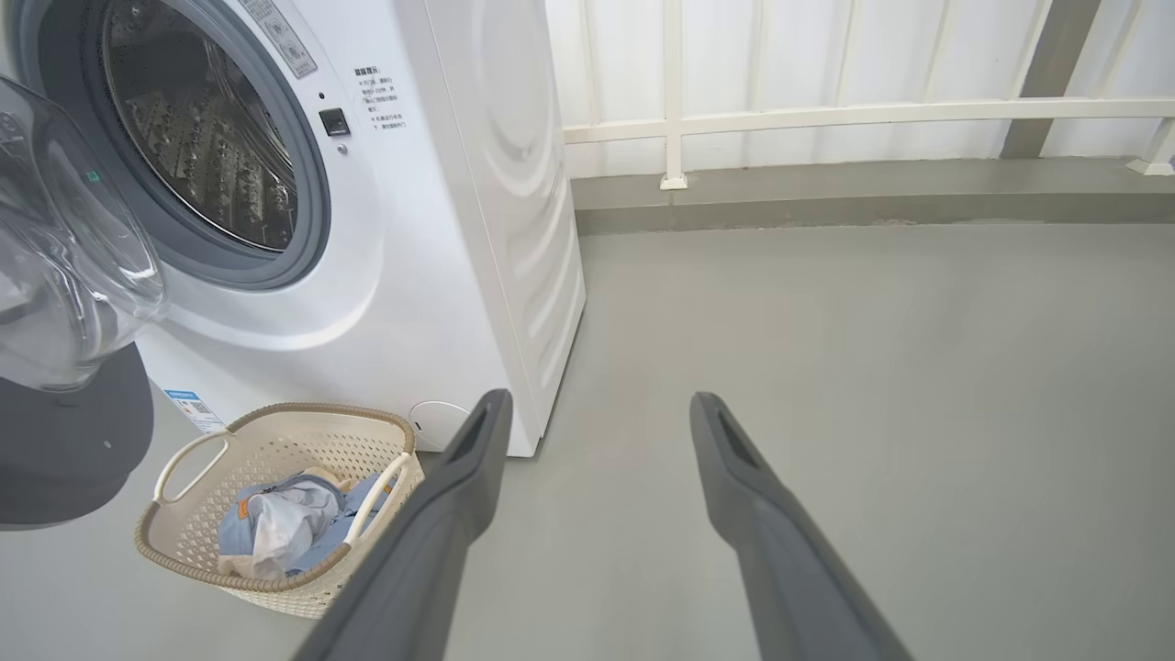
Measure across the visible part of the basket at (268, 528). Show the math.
Physical size ≈ 24.2 cm
Edges: (240, 597), (320, 403)
Apparent size = √((320 - 240)² + (597 - 403)²) = 210 px
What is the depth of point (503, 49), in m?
0.487
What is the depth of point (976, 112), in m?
0.953
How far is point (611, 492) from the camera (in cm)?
57.3
